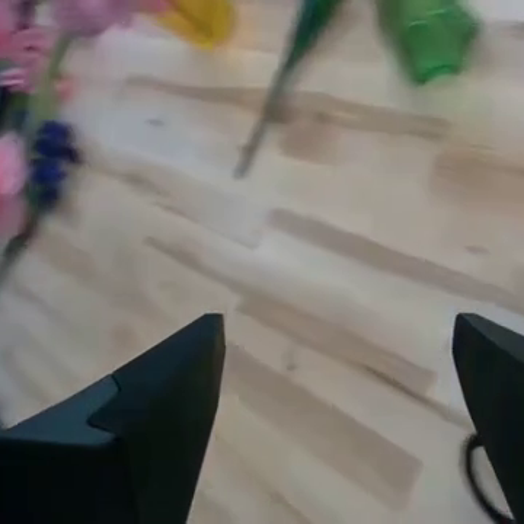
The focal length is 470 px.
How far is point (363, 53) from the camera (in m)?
0.376
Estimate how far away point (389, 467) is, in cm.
34.0
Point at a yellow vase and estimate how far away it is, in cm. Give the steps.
Location: (200, 28)
Edge pixels: (159, 24), (233, 24)
Apparent size = 233 - 159 = 74 px
True size ≈ 7.2 cm
Depth = focal length * true size / apparent size = 470 * 7.2 / 74 = 45.7 cm
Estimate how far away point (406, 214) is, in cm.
34.7
